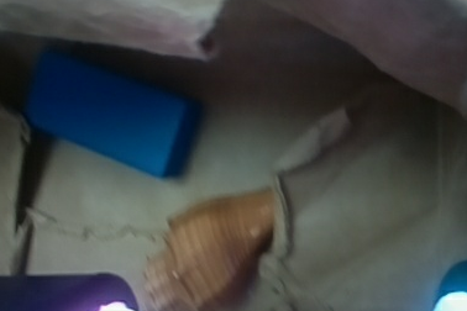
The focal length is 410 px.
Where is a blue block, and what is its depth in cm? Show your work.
Pixel: (125, 120)
Edge pixels: (31, 87), (190, 144)
Span in pixels = sqrt((190 - 31)^2 + (144 - 87)^2) = 169 px
True span: about 6.4 cm
Depth = focal length * true span / span in pixels = 410 * 6.4 / 169 = 15.5 cm
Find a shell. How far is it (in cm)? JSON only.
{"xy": [215, 241], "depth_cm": 12.8}
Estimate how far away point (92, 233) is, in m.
0.160
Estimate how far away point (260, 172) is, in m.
0.151
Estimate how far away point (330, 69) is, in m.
0.146
